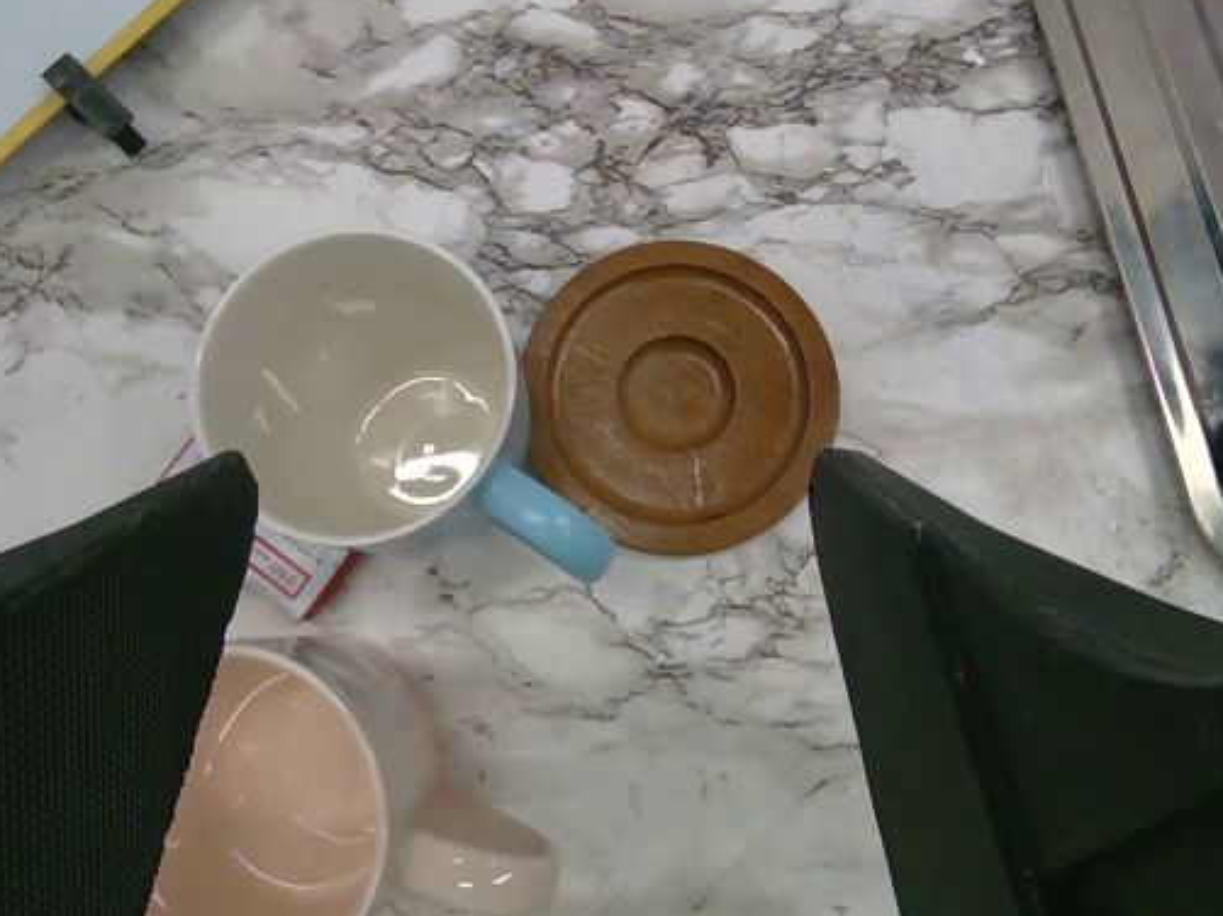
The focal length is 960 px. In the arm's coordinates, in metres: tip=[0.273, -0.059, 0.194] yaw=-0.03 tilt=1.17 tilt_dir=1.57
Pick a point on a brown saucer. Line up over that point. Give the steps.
Brown saucer: at (680, 366)
Where the gripper would land: (570, 534)
Error right in the picture ≈ 0.032 m
Error up in the picture ≈ 0.067 m
Picture right, in the arm's axes = (cos(yaw), sin(yaw)) = (cos(-0.03), sin(-0.03)) = (1.000, -0.030)
Picture up, in the arm's axes = (-sin(yaw), cos(yaw)) = (0.030, 1.000)
Move = error right × picture right + error up × picture up = 0.032 × (1.000, -0.030) + 0.067 × (0.030, 1.000) = (0.034, 0.066) m
Goal = tip + move = (0.273, -0.059) + (0.034, 0.066) = (0.307, 0.007) m
Length of the move = √(0.034² + 0.066²) = 0.074 m
Lined up to begin with (within 0.02 m)? 0.074 ≥ 0.02, so no
